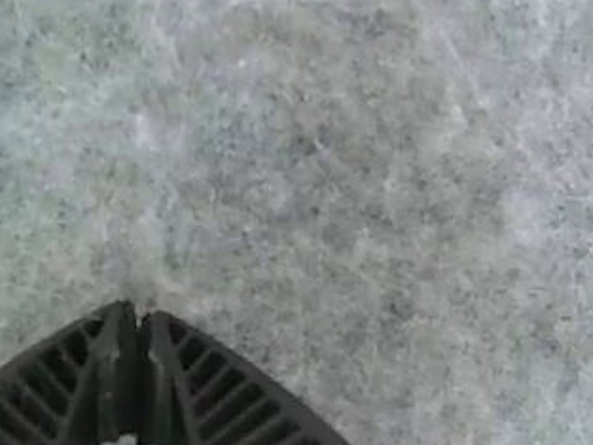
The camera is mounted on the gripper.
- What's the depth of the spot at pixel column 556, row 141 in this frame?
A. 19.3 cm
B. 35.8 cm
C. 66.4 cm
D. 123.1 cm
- A
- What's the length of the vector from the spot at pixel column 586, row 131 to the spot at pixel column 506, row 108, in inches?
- 0.8 in
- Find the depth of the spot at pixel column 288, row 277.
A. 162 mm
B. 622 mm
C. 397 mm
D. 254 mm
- A
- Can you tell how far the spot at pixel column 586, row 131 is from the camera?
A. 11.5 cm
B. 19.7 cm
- B
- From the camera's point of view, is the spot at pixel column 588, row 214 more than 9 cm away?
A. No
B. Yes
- B
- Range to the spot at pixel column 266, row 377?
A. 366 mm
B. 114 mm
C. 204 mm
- B
